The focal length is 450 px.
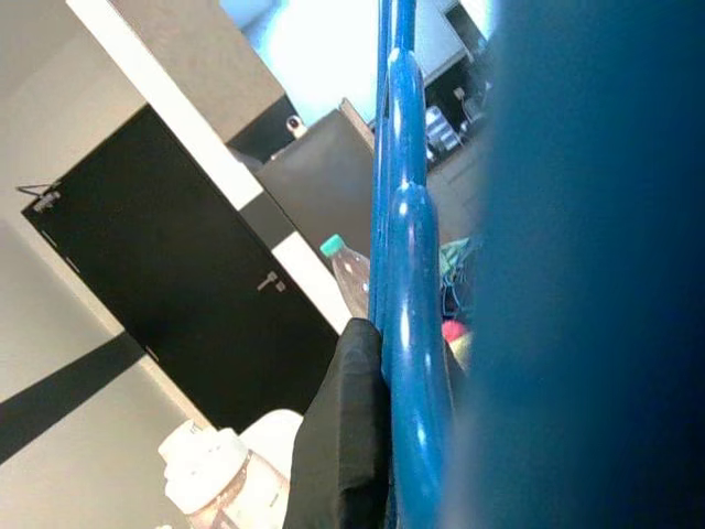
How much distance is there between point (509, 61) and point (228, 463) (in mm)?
349

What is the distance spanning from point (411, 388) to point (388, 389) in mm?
10

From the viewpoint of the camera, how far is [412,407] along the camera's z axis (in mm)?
72

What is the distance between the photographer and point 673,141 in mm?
48

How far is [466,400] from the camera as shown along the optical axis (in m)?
0.062

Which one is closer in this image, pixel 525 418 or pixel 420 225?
pixel 525 418

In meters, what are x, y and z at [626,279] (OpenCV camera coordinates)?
(0.031, 0.001, 0.049)

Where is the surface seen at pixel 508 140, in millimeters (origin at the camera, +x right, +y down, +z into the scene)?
(20, -16, 56)

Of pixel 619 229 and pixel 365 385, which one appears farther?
pixel 365 385

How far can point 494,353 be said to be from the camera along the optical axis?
5.8cm

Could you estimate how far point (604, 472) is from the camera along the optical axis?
0.049m

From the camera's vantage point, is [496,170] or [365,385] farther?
[365,385]

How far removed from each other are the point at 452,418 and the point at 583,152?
4.0cm

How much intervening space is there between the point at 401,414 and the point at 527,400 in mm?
24

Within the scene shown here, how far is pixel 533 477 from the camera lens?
0.167 feet

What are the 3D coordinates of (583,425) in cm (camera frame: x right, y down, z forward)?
(2.6, 1.8, 5.0)

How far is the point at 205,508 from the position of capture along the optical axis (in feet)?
1.071

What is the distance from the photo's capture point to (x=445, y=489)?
0.195 ft

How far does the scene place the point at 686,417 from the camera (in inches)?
1.95

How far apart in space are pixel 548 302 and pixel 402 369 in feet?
0.089
